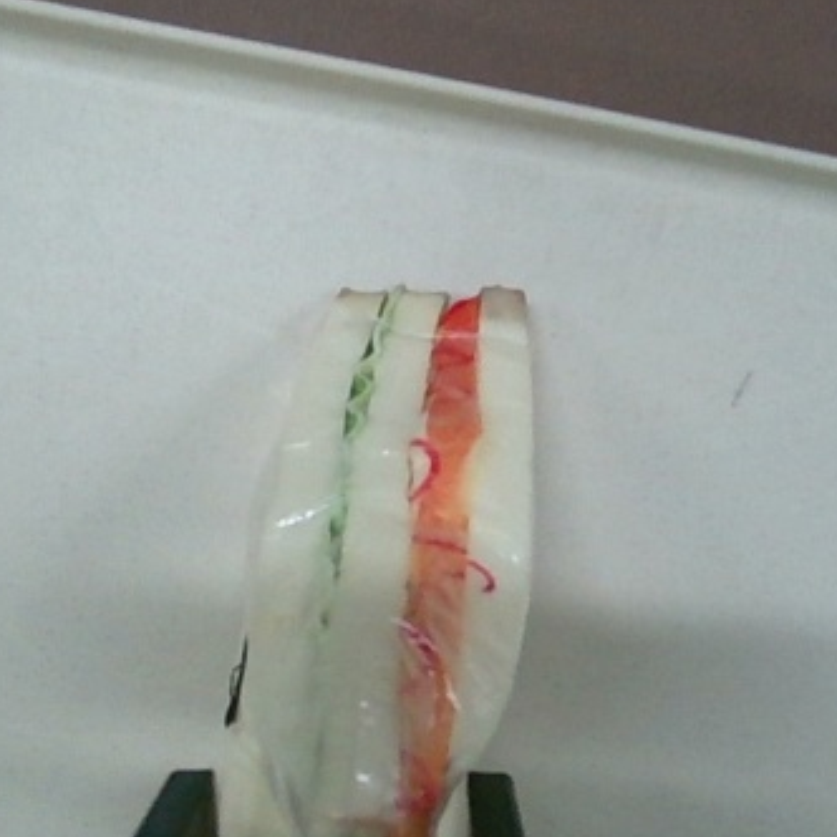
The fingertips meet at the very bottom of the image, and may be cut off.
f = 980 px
Measured from the fingertips, the sandwich is 3.7 cm away.
